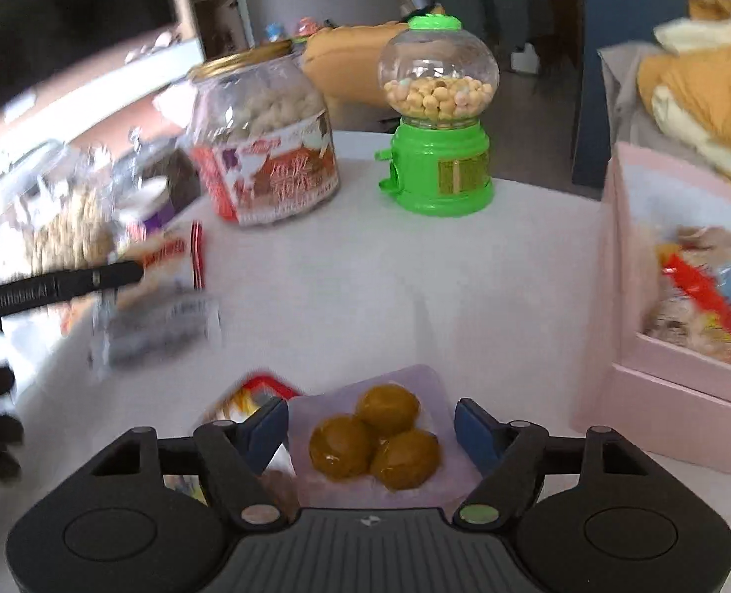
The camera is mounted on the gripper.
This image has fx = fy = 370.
Relative to the camera, the spot at pixel (431, 473) sits at a depth of 5.3 in.
The depth of the green candy dispenser at (440, 121) is 9.4 in.
Straight-line distance, the green candy dispenser at (440, 121) to the white table at (365, 291): 5.2 in.
Given the white table at (365, 291) and the spot at pixel (510, 147), the farther one from the lens is the spot at pixel (510, 147).
As the crow flies, the spot at pixel (431, 473) to the pink box at (673, 380) is 4.0 in.
Depth-wise, of the red label at (265, 141) and the pink box at (673, 380), the nearer is the pink box.
The distance between the camera and the spot at pixel (236, 268) comes out to 10.4 in.
